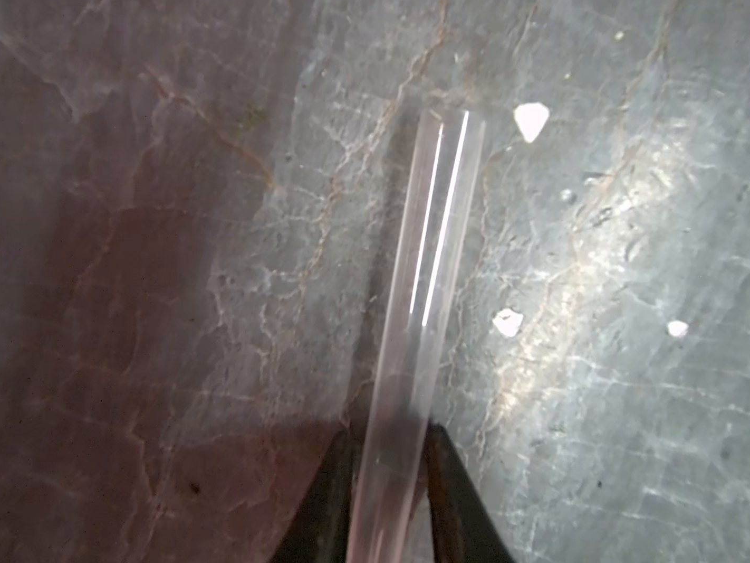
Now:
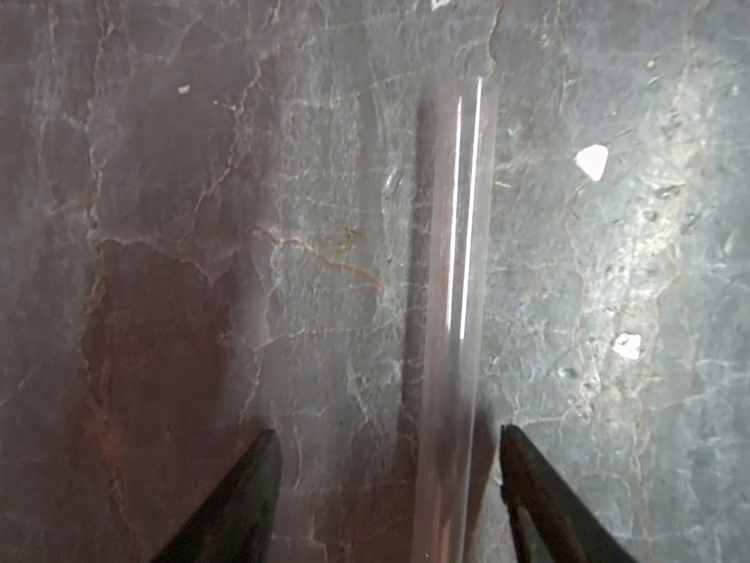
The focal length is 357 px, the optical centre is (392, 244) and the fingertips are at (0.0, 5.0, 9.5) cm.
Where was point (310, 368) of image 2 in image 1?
[171, 251]
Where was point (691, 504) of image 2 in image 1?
[521, 489]
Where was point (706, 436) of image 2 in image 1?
[554, 429]
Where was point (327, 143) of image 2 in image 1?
out of view
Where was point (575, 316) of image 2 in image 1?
[466, 277]
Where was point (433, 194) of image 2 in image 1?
[355, 99]
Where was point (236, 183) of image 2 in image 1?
[131, 8]
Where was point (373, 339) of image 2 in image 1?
[249, 239]
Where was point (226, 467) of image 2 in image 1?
[48, 332]
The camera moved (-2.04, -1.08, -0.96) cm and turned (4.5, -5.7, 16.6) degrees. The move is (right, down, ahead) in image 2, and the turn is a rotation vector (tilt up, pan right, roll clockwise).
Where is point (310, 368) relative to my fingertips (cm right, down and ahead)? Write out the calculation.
In image 1: (171, 251)
Lens distortion: small
With the camera's turn undone = (171, 251) rotated by (-4.5, 5.7, -16.6) degrees = (229, 333)
Shift in x = 229 - 310 = -81 px
Pixels from centre = 229 - 392 = -163 px
Depth = (focal length · move right - pixels from centre · move ahead) / shift = (357 · (-2.04) - (-163) · (-0.96)) / (-81) = (-728.28 - 156.48) / (-81) = -884.76 / (-81) = 10.9 cm
Right of the camera ≈ -2.5 cm
Down from the camera ≈ 3.5 cm
Offset = (right, down, depth) - fingertips = (-2.5, 3.5, 10.9) - (0.0, 5.0, 9.5) = (-2.5, -1.5, 1.4) cm
Would closing now pinch that exact spot? no
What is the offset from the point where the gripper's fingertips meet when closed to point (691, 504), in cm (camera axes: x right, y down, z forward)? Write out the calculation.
In image 1: (521, 489)
Lens distortion: small, but non-square pixels can throw off triangulation
Depth ≈ 9.8 cm
Right of the camera ≈ 8.3 cm
Down from the camera ≈ 6.7 cm
Offset = (right, down, depth) - fingertips = (8.3, 6.7, 9.8) - (0.0, 5.0, 9.5) = (8.3, 1.7, 0.3) cm
Would closing now pinch that exact spot? no
